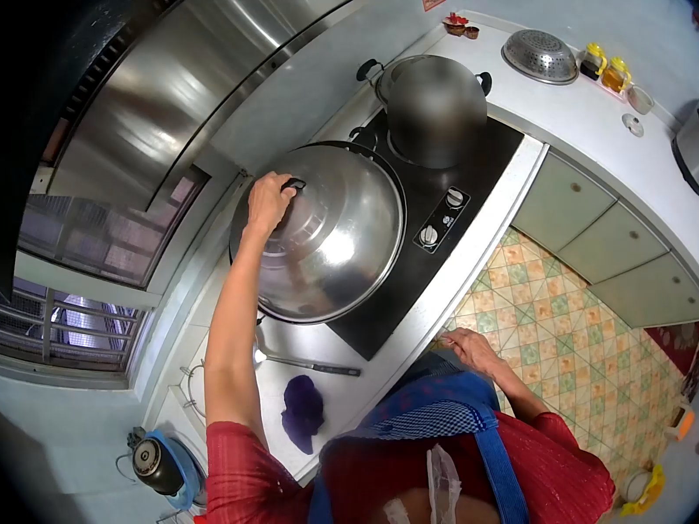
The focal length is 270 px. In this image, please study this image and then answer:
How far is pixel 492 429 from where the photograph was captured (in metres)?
0.207

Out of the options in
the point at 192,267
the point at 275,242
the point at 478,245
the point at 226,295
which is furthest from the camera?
the point at 192,267

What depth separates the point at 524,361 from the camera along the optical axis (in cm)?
106.5

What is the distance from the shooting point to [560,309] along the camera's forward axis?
1045 millimetres

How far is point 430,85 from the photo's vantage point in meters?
0.505

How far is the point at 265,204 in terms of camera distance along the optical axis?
1.261ft

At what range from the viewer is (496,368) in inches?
16.34

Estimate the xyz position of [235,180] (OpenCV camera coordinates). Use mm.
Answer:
(-322, -226, 681)

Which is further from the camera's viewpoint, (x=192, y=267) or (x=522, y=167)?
(x=192, y=267)

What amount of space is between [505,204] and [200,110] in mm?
787

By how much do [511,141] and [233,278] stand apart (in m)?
0.929

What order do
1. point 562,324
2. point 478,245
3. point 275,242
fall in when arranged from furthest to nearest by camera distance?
point 562,324, point 478,245, point 275,242

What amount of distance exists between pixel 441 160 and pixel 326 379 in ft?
2.326

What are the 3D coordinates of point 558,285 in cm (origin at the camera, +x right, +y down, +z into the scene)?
(106.8, 12.6, 106.7)

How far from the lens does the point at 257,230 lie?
37.0 cm

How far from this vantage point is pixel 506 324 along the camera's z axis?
3.771 ft

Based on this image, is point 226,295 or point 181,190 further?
point 181,190

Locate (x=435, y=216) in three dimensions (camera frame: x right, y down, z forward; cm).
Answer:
(21.2, -11.4, 64.0)

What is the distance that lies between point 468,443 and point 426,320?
0.407 metres

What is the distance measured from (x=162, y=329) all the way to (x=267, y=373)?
396mm

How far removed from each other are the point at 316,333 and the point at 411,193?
19.98 inches

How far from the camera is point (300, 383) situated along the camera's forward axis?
64.3 cm
